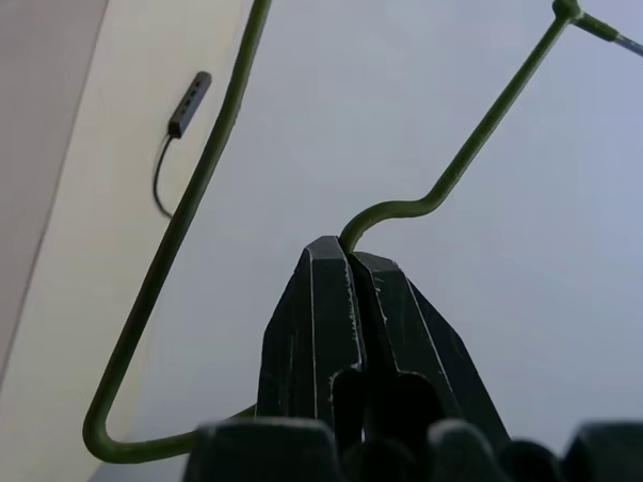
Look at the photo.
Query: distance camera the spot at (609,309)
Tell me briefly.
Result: Somewhere near 642 millimetres.
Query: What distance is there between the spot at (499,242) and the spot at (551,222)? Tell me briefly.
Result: The distance is about 83 millimetres.
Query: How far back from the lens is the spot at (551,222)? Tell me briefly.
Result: It's about 624 millimetres away.
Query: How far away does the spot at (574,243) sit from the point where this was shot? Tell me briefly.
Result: I'd estimate 627 millimetres.
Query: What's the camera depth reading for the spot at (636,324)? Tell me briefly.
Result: It's 647 millimetres away.
